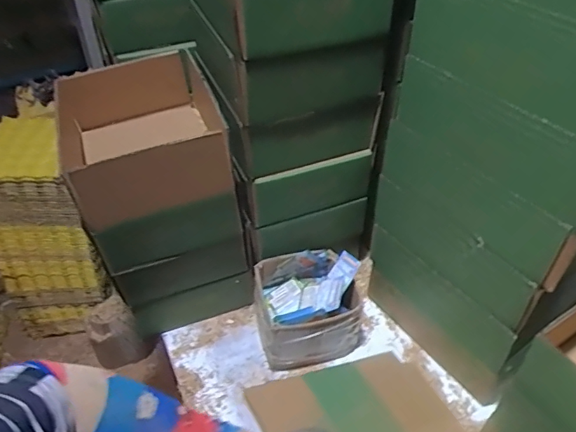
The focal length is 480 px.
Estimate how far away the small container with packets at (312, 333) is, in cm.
75.1
